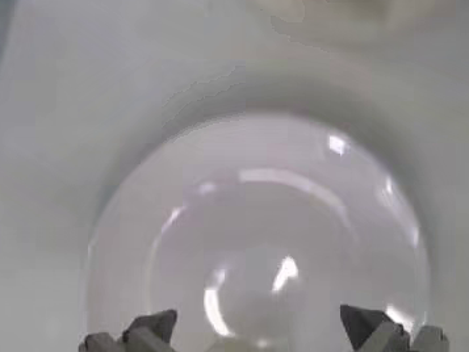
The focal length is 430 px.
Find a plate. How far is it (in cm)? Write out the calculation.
Location: (259, 223)
Opposite edges: (92, 236), (419, 230)
Size in pixels = √((419 − 92)² + (236 − 230)²) = 327 px
True size ≈ 29.8 cm
Depth = focal length × true size / size in pixels = 430 × 29.8 / 327 = 39.2 cm
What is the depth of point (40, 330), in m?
0.39
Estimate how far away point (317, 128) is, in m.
0.39
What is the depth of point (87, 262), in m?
0.37
